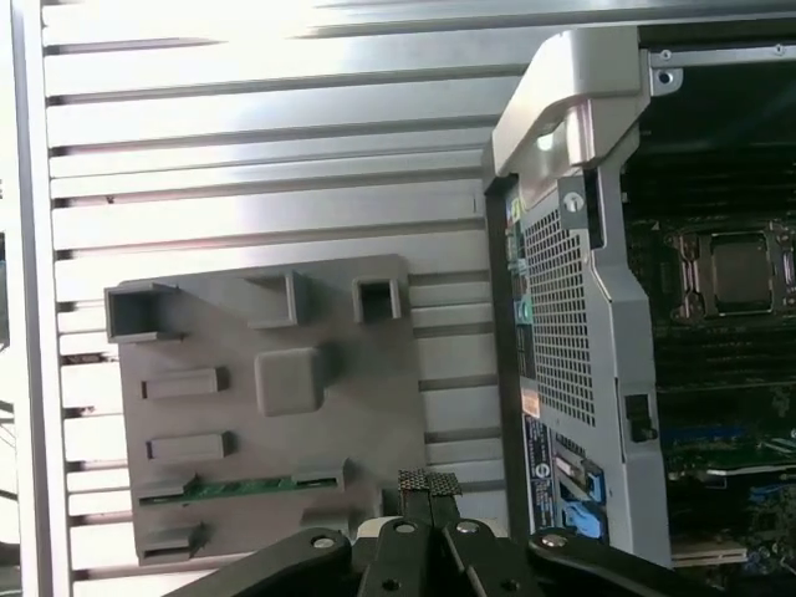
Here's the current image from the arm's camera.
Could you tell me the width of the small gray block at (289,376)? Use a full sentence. A grasp on the small gray block at (289,376) requires a jaw opening of about 0.030 m.
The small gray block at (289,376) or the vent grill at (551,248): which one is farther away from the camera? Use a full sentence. Of the two, the small gray block at (289,376) and the vent grill at (551,248), the farther is the vent grill.
